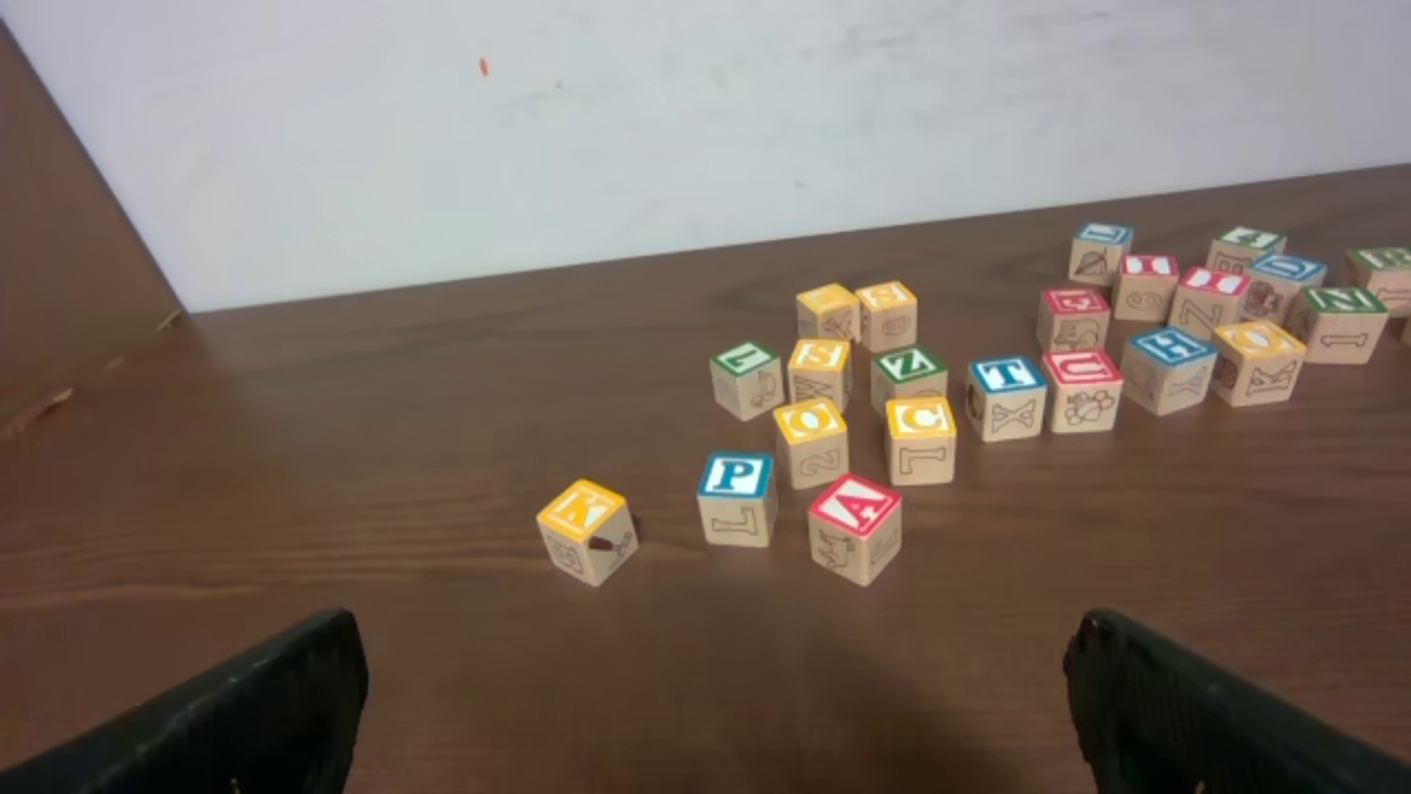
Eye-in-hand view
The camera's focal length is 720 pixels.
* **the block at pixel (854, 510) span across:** 4 centimetres.
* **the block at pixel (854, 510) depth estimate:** 29 centimetres.
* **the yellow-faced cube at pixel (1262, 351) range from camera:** 34 centimetres.
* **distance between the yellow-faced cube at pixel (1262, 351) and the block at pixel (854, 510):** 22 centimetres.
